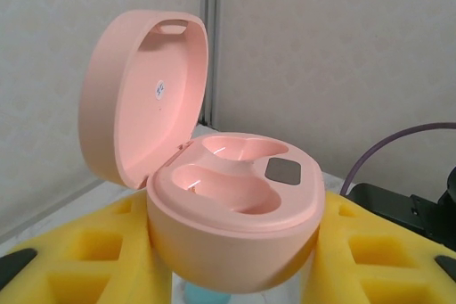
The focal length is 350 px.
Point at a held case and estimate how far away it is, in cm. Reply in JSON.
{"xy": [235, 247], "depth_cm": 6.0}
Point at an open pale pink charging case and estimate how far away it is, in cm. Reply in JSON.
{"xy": [215, 203], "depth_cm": 6.7}
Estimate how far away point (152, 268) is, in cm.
6.7
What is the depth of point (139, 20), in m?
0.067
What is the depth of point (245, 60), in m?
0.812
